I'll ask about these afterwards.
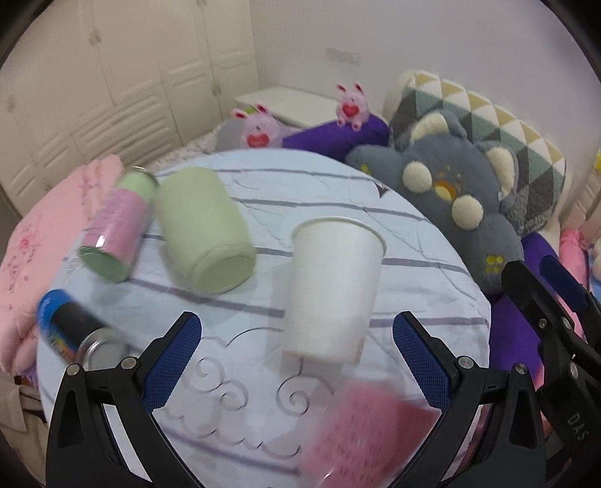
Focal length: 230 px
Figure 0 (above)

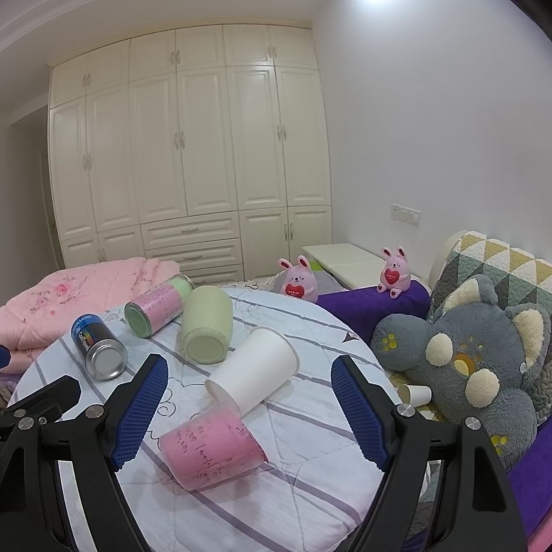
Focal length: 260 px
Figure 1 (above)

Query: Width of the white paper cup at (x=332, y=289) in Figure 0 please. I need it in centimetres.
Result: 5.9
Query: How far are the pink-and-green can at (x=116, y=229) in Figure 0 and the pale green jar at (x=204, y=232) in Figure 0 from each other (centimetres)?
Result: 11.8
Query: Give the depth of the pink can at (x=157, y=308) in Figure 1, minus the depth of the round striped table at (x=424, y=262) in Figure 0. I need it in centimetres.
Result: 21.1
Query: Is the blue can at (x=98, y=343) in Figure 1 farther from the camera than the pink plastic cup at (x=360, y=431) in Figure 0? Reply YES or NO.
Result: YES
